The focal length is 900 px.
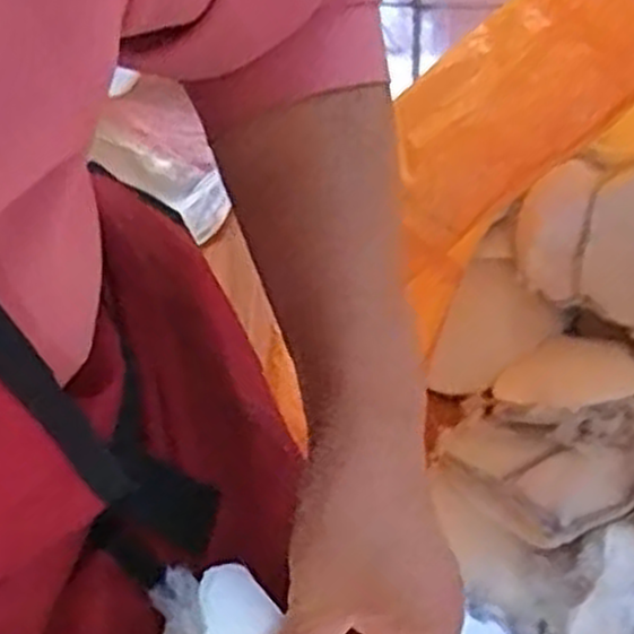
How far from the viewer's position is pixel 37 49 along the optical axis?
22.6 cm

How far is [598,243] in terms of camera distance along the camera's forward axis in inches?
31.26

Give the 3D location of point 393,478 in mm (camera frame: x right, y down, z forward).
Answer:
(30, 64, 347)

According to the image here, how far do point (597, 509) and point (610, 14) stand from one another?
1.243 ft

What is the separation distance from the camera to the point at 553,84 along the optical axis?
0.624 metres

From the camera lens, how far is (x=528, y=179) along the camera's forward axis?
662 millimetres

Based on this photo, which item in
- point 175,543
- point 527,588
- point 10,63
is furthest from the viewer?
point 527,588

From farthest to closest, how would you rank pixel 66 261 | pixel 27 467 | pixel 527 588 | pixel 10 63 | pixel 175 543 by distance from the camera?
pixel 527 588 → pixel 175 543 → pixel 66 261 → pixel 27 467 → pixel 10 63

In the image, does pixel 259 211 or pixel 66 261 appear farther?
pixel 259 211

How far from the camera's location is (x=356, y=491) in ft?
1.126

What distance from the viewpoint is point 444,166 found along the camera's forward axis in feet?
2.145

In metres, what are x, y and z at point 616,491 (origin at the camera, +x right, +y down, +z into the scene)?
(0.246, 0.145, 0.738)

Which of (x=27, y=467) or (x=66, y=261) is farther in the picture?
(x=66, y=261)

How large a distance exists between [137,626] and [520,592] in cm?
46.1

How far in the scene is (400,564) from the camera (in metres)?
0.337

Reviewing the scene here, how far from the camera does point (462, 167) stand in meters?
0.656

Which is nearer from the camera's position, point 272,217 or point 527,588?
point 272,217

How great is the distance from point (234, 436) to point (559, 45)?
0.358 metres

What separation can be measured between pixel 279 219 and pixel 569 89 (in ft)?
1.040

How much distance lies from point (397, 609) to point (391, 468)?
0.054 m

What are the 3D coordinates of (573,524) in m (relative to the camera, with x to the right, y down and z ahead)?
(0.208, 0.170, 0.724)

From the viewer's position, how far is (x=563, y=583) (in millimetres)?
728

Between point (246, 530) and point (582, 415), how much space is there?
424mm
